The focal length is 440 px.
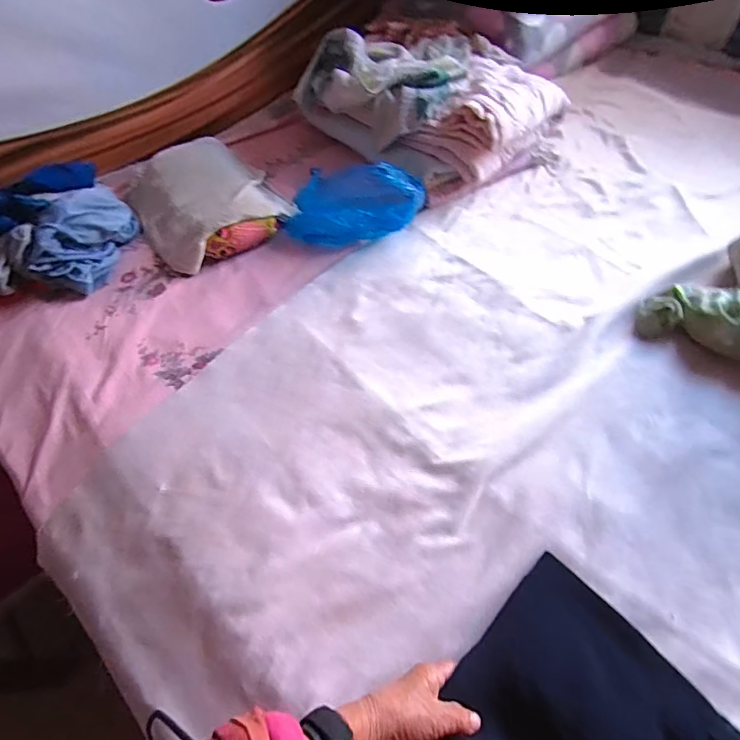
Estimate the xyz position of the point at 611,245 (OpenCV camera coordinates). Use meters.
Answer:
(0.471, -0.243, 0.865)

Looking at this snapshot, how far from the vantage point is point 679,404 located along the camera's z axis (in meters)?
0.657

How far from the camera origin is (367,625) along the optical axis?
1.645 feet

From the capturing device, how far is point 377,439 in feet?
2.049

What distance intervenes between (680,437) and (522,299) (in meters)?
0.316

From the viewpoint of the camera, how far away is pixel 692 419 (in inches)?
25.18

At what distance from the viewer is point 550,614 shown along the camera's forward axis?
475mm

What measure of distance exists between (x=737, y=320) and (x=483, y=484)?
1.507 ft

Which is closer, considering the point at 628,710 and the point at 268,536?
the point at 628,710

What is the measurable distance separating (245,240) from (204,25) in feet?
1.795

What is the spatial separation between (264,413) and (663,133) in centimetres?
116.5

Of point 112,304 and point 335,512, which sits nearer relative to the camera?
point 335,512

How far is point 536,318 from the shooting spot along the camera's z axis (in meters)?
0.754

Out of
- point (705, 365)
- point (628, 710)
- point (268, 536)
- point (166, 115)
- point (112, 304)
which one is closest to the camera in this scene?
point (628, 710)

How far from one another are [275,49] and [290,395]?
3.081 feet

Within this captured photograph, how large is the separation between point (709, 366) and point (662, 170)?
55.7 centimetres

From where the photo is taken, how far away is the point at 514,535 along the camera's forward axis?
551 millimetres

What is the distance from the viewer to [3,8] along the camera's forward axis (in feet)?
2.557

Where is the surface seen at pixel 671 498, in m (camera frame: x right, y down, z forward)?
(0.394, 0.168, 0.580)

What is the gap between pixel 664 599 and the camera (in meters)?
0.516

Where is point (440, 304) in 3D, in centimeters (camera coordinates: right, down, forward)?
(12.3, -11.4, 77.5)

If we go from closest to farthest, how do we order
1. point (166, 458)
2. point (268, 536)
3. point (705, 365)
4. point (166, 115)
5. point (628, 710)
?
point (628, 710) < point (268, 536) < point (166, 458) < point (705, 365) < point (166, 115)

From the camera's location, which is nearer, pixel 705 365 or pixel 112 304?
pixel 705 365
